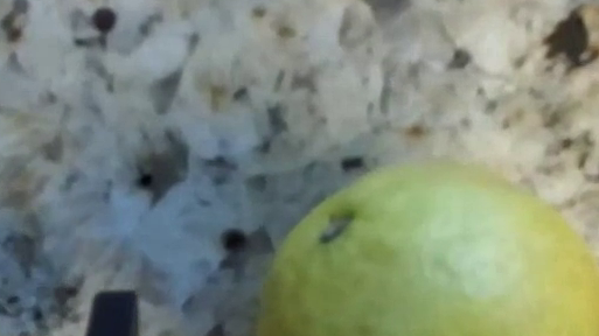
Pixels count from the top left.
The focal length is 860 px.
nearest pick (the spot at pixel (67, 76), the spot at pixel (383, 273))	the spot at pixel (383, 273)
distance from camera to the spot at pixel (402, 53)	15.9 cm
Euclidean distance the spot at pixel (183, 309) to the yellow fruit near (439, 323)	5.9 cm
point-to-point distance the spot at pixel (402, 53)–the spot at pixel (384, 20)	0.7 cm
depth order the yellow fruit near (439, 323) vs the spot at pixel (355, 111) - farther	the spot at pixel (355, 111)
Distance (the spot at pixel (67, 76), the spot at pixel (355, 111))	5.2 cm
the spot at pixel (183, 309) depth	16.4 cm
